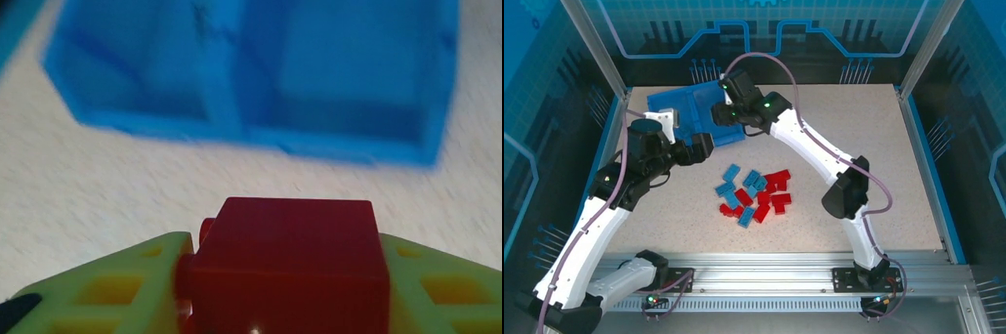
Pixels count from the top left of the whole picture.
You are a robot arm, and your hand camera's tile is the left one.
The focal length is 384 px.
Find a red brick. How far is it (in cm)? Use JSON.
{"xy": [287, 265], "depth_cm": 7.2}
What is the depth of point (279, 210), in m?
0.09
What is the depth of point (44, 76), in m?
0.45
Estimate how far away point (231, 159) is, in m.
0.35
